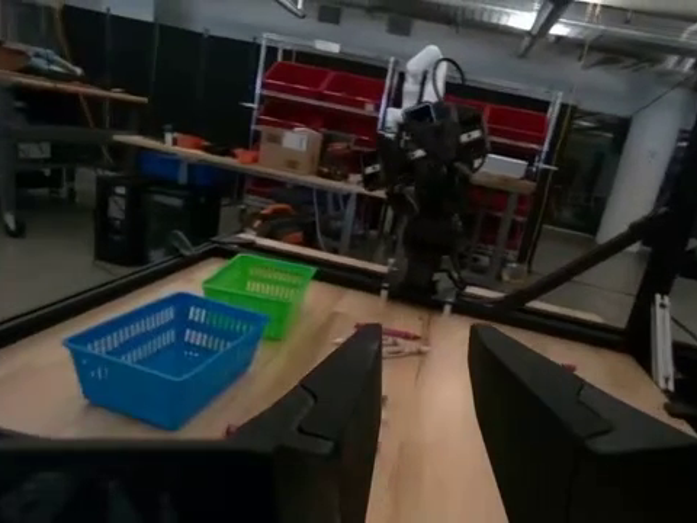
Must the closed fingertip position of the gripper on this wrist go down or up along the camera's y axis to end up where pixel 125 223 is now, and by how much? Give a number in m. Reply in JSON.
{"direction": "up", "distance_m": 0.253}

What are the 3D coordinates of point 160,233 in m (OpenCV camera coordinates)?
(-1.158, -0.175, 3.030)

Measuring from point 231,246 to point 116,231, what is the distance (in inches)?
98.18

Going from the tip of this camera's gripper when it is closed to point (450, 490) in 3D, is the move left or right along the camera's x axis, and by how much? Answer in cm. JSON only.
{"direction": "right", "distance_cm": 6.2}

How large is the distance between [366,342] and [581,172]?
192.30 inches

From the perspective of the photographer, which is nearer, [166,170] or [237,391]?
[237,391]

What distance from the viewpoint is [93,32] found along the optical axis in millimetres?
4191

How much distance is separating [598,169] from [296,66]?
115.04 inches

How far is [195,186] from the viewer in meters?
3.167

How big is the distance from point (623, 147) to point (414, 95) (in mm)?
2893

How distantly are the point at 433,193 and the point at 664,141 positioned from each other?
4433mm

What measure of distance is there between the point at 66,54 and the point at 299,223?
9.640 ft

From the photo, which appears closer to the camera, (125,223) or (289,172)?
(289,172)

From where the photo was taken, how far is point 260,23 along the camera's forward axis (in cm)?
454.3

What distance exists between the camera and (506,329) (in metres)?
0.738

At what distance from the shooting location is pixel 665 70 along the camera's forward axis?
4073mm

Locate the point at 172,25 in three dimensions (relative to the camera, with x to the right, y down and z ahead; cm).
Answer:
(-151.0, -203.4, 419.6)

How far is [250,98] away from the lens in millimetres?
4216

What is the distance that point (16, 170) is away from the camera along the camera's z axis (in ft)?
11.310

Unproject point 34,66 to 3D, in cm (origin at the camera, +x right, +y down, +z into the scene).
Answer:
(-224.8, -140.4, 358.1)

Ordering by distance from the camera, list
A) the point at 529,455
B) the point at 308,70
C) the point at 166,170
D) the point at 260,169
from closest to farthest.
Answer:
the point at 529,455, the point at 260,169, the point at 166,170, the point at 308,70

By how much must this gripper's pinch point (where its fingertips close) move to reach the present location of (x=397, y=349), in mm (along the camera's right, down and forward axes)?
(43, 93, 493)

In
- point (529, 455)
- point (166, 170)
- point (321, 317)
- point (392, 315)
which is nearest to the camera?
point (529, 455)

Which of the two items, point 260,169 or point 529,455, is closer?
point 529,455

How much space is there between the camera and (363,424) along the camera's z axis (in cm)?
7.1

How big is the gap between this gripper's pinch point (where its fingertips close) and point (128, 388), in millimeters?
348

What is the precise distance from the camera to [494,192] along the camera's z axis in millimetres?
3100
